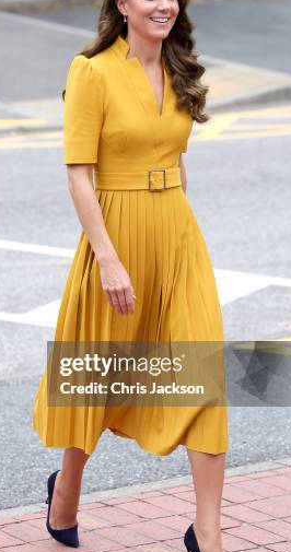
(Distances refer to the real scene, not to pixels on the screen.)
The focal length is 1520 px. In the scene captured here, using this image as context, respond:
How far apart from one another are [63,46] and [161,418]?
53.0 feet

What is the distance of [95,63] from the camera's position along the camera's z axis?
203 inches

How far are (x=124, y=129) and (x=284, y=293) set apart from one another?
177 inches

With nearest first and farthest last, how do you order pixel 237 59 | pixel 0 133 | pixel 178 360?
1. pixel 178 360
2. pixel 0 133
3. pixel 237 59

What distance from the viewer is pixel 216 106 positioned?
694 inches

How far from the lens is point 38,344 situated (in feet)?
27.8

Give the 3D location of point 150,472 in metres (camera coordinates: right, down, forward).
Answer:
(0.02, 0.84, 6.48)

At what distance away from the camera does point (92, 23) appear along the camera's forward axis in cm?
2294

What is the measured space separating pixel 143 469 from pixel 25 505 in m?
0.64

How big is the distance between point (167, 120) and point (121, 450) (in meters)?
2.05

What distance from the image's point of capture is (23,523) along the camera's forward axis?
5.75 metres

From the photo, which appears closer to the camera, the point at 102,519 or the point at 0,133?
the point at 102,519

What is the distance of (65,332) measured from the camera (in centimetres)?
529

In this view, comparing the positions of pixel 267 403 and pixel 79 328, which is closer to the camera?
pixel 79 328

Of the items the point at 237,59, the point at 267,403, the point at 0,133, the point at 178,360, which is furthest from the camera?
the point at 237,59

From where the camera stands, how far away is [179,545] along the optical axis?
18.1 ft

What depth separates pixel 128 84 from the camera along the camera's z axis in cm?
517

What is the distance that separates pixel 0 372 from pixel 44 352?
42 cm

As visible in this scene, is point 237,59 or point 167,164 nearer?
point 167,164

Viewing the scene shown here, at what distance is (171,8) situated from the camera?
5.17 meters

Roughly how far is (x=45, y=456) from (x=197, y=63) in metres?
2.13

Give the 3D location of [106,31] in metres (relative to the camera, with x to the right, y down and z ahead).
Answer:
(-0.13, -0.85, 5.27)

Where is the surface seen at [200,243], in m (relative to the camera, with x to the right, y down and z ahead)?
(0.19, -0.11, 5.32)
